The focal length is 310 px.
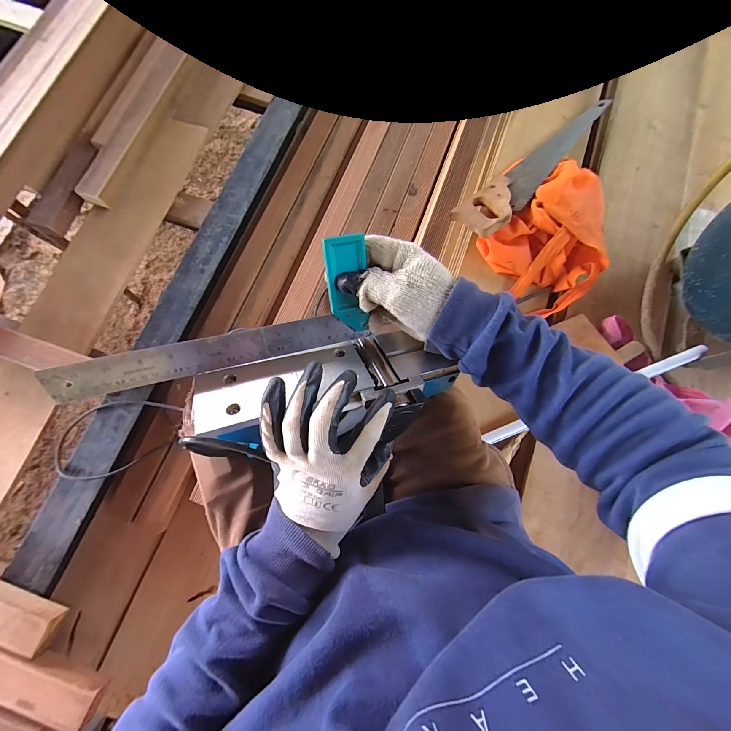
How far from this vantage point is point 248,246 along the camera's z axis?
945mm

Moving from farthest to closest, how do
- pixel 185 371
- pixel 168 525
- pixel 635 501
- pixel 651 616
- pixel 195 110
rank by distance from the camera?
1. pixel 195 110
2. pixel 168 525
3. pixel 185 371
4. pixel 635 501
5. pixel 651 616

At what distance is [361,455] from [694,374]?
2.462 feet

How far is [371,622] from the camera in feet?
0.729

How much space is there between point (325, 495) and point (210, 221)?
918mm

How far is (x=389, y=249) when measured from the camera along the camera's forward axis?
30.2cm

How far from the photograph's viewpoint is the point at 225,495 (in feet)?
1.124

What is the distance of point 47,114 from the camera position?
82.2cm

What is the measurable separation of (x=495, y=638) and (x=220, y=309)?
0.910 metres

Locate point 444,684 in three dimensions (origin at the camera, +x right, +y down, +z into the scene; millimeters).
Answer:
(45, 180, 174)

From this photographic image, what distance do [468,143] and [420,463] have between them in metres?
0.985

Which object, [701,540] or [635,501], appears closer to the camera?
[701,540]

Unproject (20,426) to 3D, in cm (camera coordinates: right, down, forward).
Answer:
(-80.5, 14.3, 72.0)

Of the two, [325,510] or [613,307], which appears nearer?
[325,510]

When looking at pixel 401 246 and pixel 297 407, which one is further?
pixel 401 246

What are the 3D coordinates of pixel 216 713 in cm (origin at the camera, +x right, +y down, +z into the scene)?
(-10.9, 25.6, 22.7)

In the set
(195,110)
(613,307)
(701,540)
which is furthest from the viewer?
(195,110)

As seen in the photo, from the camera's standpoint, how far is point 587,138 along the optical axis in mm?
739

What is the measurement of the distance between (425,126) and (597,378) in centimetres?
118.4

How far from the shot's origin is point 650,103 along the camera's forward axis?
768 millimetres

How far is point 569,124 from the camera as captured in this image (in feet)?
2.363

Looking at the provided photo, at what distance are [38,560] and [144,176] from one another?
0.989 metres

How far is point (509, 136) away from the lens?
28.32 inches
